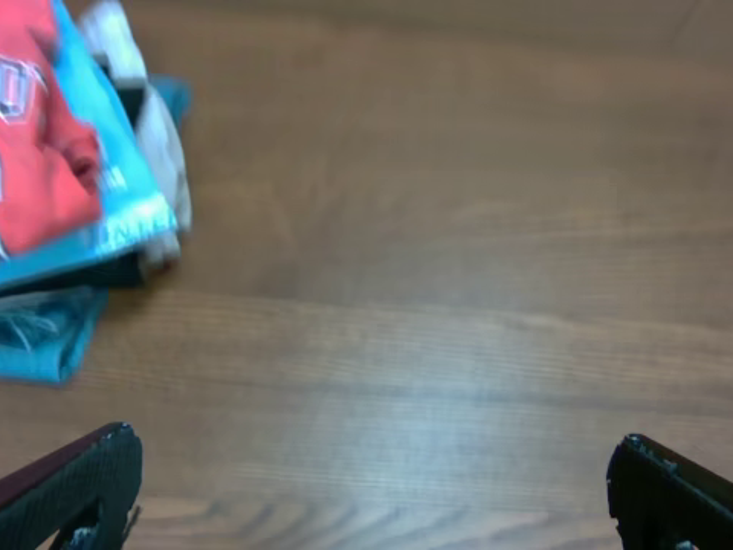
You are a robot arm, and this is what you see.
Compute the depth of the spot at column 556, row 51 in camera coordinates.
Roughly 609 millimetres.
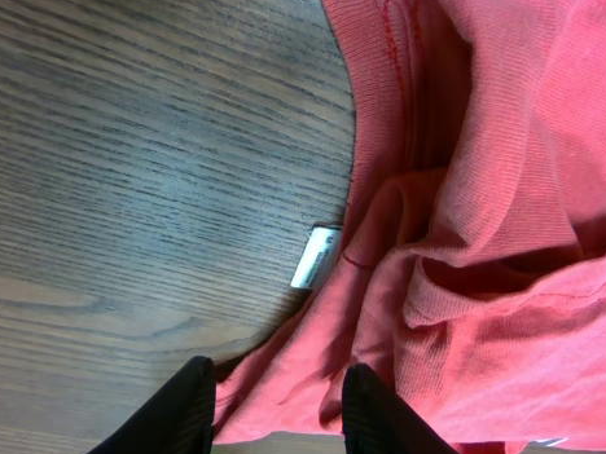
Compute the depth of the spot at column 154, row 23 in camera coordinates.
Roughly 108 millimetres.
